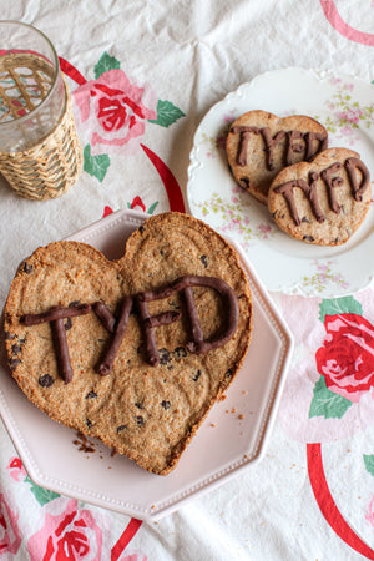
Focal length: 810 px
Question: Work out how far the heart-shaped cookie located at 269,147 is from the spot at 153,243. In cm, please.
Answer: Around 14.0 cm.

Question: What distance separates the heart-shaped cookie located at 269,147 from the camera? In cm, please.
Answer: It's roughly 65.8 cm from the lens.

Question: Let me check the distance from the spot at 197,426 to the spot at 264,231. In cm, please.
Answer: About 17.6 cm apart.

Question: Estimate the camera's range to the spot at 264,231. In cm, please.
Answer: Maybe 66.0 cm.

Question: Quick one: the spot at 197,426 nearer the lens than the spot at 289,110? Yes or no?
Answer: Yes

Question: how far away is the spot at 153,243 from the camera in this shot
In cm, please.
Answer: 59.0 cm from the camera.

